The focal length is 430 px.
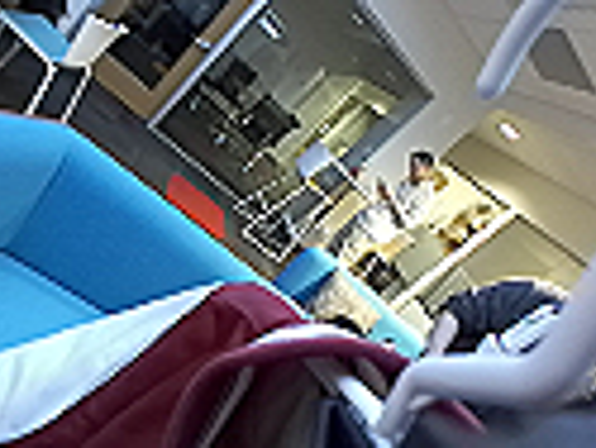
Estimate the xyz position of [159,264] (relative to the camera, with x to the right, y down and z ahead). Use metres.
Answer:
(-0.338, 0.099, 1.026)

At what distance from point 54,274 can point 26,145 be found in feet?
1.114

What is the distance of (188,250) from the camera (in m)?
1.045

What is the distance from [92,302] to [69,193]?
0.285 m

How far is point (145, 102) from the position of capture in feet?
12.067

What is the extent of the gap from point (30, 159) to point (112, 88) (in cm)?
314.7

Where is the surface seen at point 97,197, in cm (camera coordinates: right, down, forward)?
(-45.6, -6.0, 95.2)

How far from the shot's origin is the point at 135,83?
3.595 metres

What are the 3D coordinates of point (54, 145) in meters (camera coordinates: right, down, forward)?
(-0.508, -0.165, 0.870)

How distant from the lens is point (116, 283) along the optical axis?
1023mm

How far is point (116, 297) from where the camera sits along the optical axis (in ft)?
3.405

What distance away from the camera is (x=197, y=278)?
106.4cm

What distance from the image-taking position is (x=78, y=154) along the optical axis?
93.4cm

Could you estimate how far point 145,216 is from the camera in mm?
996

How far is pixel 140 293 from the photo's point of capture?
1044 millimetres
